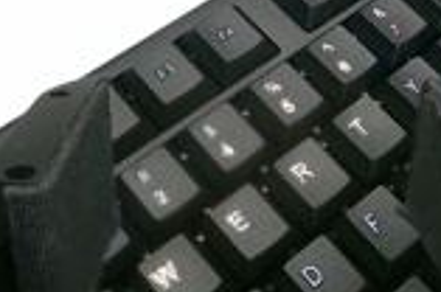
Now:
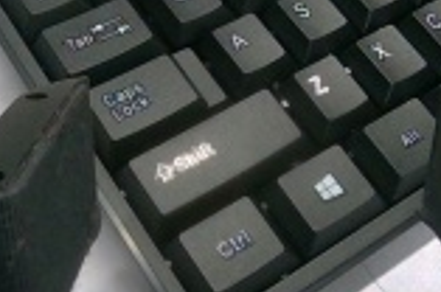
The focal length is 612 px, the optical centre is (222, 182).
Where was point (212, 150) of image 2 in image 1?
out of view
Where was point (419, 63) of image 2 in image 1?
out of view
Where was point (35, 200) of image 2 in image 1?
on the gripper
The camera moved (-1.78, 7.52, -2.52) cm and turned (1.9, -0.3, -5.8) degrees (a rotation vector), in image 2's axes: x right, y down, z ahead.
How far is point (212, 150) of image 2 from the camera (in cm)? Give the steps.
In image 1: out of view, so can't triangulate
Depth ≈ 12.8 cm
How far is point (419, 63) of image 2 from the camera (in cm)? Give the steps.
In image 1: out of view, so can't triangulate
Depth ≈ 14.4 cm
